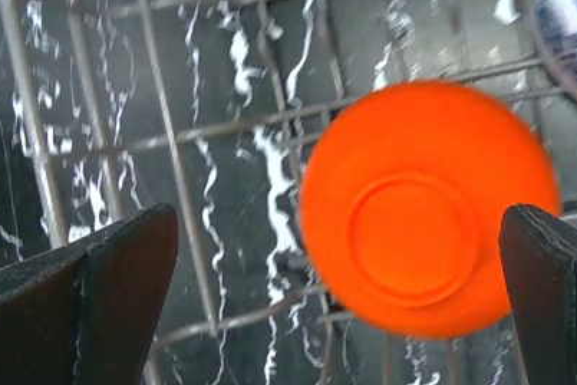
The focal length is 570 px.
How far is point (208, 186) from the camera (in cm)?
28.2
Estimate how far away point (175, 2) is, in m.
0.277
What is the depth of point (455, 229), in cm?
19.4
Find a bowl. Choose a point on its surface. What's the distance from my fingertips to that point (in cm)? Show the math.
Where the fingertips would meet: at (339, 214), depth ~ 14.9 cm
Bowl: at (415, 174), depth ~ 19.5 cm
Forward = object depth - fingertip depth = 19.5 - 14.9 = 4.6 cm
Right of the fingertips ~ 2.4 cm
Down from the fingertips ~ -0.8 cm
Distance = sqrt(forward**2 + right**2 + down**2) = sqrt(4.6**2 + 2.4**2 + (-0.8)**2) = 5.2 cm
